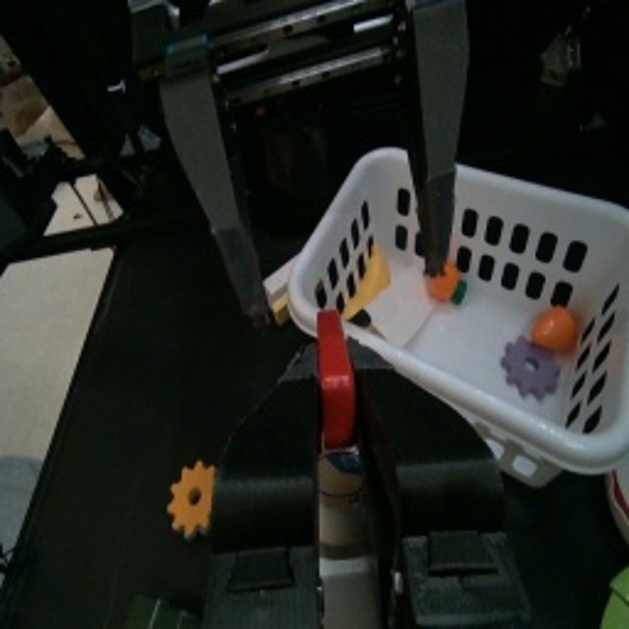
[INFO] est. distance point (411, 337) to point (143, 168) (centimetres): 55.2
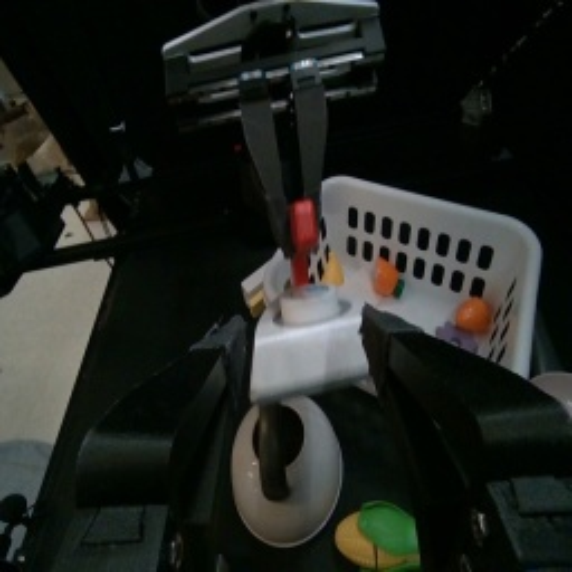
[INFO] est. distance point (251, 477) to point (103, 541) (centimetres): 29.6
